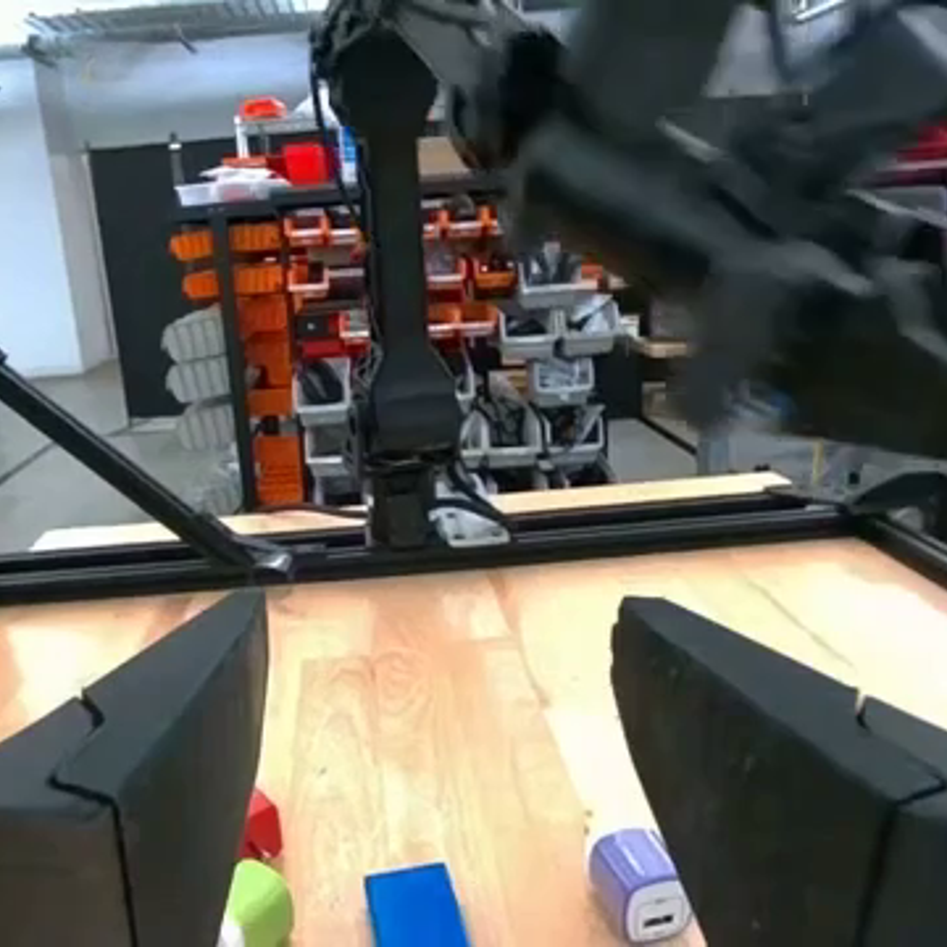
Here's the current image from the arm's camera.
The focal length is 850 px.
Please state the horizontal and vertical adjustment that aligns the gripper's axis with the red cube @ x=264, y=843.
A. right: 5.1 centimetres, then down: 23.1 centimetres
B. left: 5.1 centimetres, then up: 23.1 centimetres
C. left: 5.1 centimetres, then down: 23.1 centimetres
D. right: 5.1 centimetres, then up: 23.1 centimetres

C

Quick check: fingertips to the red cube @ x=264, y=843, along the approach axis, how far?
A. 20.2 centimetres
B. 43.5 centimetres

A

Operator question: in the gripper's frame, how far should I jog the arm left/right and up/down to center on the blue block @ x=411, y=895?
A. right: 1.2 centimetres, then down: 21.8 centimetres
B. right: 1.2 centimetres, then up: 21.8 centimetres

A

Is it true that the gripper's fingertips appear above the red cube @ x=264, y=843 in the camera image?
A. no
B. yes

B

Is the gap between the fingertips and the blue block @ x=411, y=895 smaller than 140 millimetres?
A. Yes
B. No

B

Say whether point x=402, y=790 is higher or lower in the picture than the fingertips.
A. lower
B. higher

A

